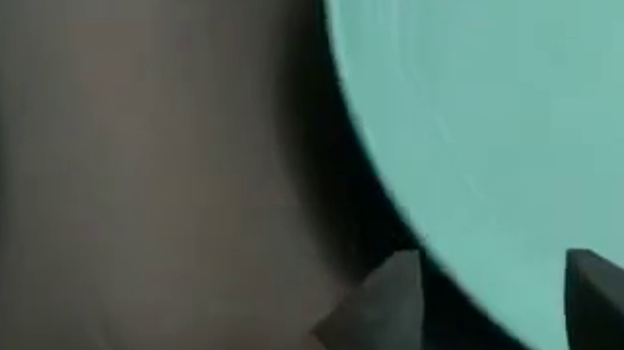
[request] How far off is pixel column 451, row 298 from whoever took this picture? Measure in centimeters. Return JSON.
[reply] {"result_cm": 18.0}
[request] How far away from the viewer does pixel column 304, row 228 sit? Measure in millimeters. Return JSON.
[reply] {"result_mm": 177}
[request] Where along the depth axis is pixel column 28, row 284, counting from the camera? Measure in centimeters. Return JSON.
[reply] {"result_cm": 15.3}
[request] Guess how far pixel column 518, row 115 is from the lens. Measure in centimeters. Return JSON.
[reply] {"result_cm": 20.1}
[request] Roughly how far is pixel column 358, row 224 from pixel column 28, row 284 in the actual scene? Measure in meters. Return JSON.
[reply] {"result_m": 0.082}
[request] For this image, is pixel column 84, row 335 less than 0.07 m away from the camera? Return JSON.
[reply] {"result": false}
